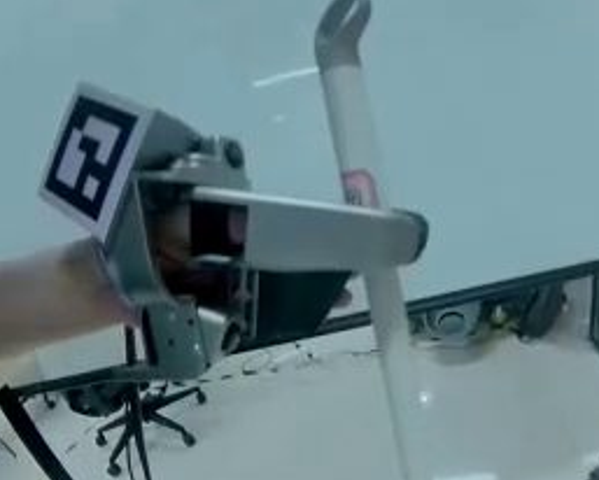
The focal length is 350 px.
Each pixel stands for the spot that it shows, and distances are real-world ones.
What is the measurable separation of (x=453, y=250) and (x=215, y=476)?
1.416m

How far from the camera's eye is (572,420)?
0.908 meters

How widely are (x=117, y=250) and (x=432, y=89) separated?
1.021ft

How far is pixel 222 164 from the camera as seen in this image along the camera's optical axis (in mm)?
204

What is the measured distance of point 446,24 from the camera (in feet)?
1.032

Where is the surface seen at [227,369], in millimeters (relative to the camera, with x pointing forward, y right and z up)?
(2195, -491, -824)

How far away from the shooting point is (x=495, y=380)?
1289 mm

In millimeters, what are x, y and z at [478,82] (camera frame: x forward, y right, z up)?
(320, 172, 166)

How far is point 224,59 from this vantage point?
1.146ft

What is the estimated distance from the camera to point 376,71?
0.332 m

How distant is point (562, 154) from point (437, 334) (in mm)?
1710

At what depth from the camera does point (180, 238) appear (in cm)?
16.8

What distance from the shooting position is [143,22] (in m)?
0.351

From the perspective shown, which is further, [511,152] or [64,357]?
[64,357]

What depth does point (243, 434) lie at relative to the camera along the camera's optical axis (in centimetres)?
148.6

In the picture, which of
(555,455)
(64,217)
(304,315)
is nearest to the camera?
(304,315)

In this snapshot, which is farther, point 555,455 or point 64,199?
point 555,455

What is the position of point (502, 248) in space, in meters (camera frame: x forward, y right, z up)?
(0.343, 0.219, -0.002)

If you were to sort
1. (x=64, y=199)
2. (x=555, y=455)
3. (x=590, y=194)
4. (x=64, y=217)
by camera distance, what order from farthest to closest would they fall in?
(x=555, y=455), (x=64, y=217), (x=590, y=194), (x=64, y=199)

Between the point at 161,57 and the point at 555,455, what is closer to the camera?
the point at 161,57

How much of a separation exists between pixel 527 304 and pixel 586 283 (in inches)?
12.48

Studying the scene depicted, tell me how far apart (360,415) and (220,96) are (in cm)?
139.6

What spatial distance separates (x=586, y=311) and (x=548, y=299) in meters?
0.194
